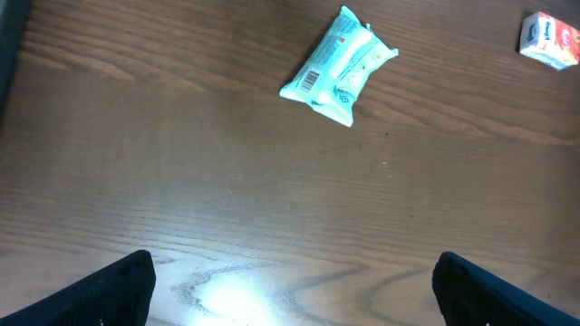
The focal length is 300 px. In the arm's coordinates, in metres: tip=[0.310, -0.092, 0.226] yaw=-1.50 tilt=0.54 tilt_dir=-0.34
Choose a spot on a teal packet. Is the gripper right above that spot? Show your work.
Teal packet: pixel (351, 53)
Spot straight below the gripper: (241, 200)
Offset right in the picture: about 0.112 m
Offset up in the picture: about 0.162 m
Picture right, in the arm's axes = (cos(yaw), sin(yaw)) = (cos(-1.50), sin(-1.50)) = (0.071, -0.997)
Picture up, in the arm's axes = (-sin(yaw), cos(yaw)) = (0.997, 0.071)
Move = offset right * picture right + offset up * picture up = 0.112 * (0.071, -0.997) + 0.162 * (0.997, 0.071) = (0.169, -0.100) m
New position = tip + move = (0.310, -0.092) + (0.169, -0.100) = (0.479, -0.192) m
Distance to move = sqrt(0.169^2 + (-0.100)^2) = 0.196 m
Lined up (within 0.02 m)? 0.196 >= 0.02, so no
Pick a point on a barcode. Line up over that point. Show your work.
Barcode: pixel (313, 75)
Spot straight below the gripper: (241, 200)
Offset right in the picture: about 0.070 m
Offset up in the picture: about 0.133 m
Picture right, in the arm's axes = (cos(yaw), sin(yaw)) = (cos(-1.50), sin(-1.50)) = (0.071, -0.997)
Picture up, in the arm's axes = (-sin(yaw), cos(yaw)) = (0.997, 0.071)
Move = offset right * picture right + offset up * picture up = 0.070 * (0.071, -0.997) + 0.133 * (0.997, 0.071) = (0.138, -0.060) m
New position = tip + move = (0.310, -0.092) + (0.138, -0.060) = (0.448, -0.152) m
Distance to move = sqrt(0.138^2 + (-0.060)^2) = 0.150 m
Lined up before the move (within 0.02 m)? 0.150 >= 0.02, so no
